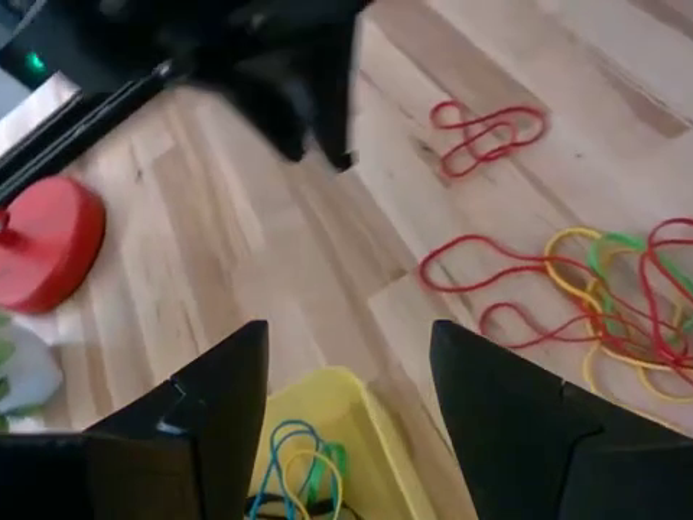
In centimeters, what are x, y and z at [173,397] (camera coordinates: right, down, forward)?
(-2.5, 2.0, 6.7)

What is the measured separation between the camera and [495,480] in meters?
0.079

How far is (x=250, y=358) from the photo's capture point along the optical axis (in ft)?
0.274

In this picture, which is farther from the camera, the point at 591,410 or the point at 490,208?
the point at 490,208

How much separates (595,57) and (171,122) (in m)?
0.386

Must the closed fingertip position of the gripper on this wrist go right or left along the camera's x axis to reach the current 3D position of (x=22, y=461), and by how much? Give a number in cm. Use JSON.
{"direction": "left", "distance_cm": 2.7}

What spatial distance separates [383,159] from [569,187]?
13.2 cm

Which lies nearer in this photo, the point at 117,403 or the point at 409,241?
the point at 409,241

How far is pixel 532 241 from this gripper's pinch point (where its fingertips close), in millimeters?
220

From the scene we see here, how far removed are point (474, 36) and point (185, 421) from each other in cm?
39.4

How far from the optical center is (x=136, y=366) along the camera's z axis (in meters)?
0.372

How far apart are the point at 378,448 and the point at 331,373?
0.229 ft

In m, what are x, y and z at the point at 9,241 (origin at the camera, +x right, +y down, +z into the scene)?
(-0.347, -0.019, 0.457)

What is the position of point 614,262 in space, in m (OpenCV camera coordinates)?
(0.152, 0.001, 0.275)

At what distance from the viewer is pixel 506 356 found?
0.087 m

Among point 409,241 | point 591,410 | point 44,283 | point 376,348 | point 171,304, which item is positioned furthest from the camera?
point 44,283

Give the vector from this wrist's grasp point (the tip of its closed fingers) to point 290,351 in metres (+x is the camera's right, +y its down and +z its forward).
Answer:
(-0.043, 0.045, 0.218)

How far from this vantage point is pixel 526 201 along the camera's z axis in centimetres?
30.9

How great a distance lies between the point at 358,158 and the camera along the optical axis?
14.70 inches

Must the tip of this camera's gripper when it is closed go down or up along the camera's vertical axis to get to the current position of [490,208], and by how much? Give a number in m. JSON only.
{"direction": "up", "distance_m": 0.054}

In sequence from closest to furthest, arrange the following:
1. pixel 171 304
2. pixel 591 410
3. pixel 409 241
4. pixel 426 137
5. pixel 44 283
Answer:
pixel 591 410 < pixel 409 241 < pixel 426 137 < pixel 171 304 < pixel 44 283

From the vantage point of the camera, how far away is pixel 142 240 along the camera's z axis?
429 millimetres

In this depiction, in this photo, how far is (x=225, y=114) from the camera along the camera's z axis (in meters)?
0.453

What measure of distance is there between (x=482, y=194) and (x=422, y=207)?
4.1cm

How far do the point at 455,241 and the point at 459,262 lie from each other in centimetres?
1.5

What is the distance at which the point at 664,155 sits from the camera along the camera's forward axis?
11.38 inches
